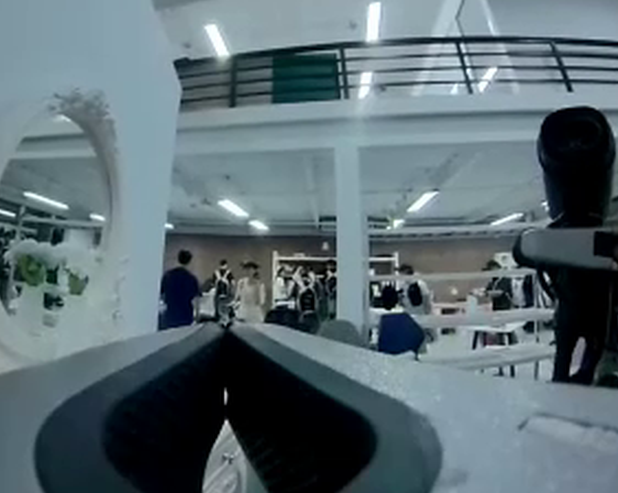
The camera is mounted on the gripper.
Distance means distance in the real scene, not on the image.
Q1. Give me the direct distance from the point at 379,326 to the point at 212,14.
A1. Around 4.63 metres

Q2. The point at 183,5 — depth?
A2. Around 3.75 metres

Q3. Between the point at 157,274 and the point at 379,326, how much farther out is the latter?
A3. Around 1.70 metres

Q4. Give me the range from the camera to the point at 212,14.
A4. Around 3.95 metres

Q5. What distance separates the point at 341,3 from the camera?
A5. Around 4.03 metres

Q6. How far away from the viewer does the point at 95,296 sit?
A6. Around 0.87 metres

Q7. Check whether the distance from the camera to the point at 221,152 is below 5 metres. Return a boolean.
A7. True

